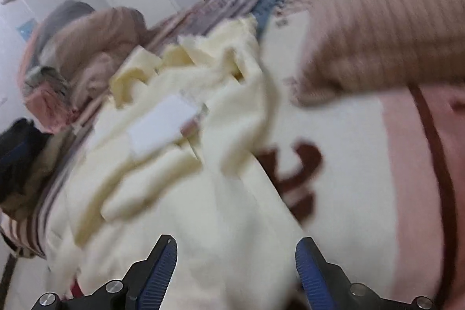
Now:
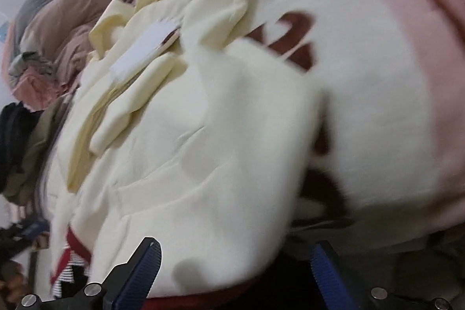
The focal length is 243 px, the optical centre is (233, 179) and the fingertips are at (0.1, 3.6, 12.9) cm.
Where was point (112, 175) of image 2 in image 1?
[122, 249]
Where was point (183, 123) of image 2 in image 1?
[194, 239]
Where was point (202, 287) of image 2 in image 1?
out of view
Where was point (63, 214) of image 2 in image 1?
[67, 262]
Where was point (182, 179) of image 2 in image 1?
[189, 281]
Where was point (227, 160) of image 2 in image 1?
[231, 286]
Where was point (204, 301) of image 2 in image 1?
out of view
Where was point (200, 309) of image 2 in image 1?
out of view
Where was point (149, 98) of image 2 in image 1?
[163, 188]
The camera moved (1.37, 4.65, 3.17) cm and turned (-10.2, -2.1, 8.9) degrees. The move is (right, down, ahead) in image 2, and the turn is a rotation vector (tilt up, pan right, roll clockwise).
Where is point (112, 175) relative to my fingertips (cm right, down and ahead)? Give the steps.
In image 1: (122, 249)
Lens distortion: too large to triangulate
Depth by eye ≈ 18.7 cm
Right of the camera ≈ -10.2 cm
Down from the camera ≈ -0.3 cm
From the fingertips = (right, down, depth) − fingertips = (-10.2, -0.3, 18.7) − (0.1, 3.6, 12.9) = (-10.3, -3.9, 5.8) cm
Between the fingers? no
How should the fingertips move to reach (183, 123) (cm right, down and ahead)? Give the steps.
In image 1: (194, 239)
Lens distortion: small
With the camera's turn undone = (194, 239) rotated by (10.2, 2.1, -8.9) degrees = (210, 199)
Shift in y = 199 − 123 = 76 px
Pixels from centre = 199 − 179 = 20 px
Depth = (focal length × move down − pixels from centre × move ahead) / shift = (243 × 4.65 − 20 × 3.17) / 76 = (1129.95 − 63.4) / 76 = 1066.55 / 76 = 14.0 cm
Right of the camera ≈ -3.0 cm
Down from the camera ≈ -3.4 cm
From the fingertips = (right, down, depth) − fingertips = (-3.0, -3.4, 14.0) − (0.1, 3.6, 12.9) = (-3.1, -7.0, 1.1) cm
Between the fingers? no
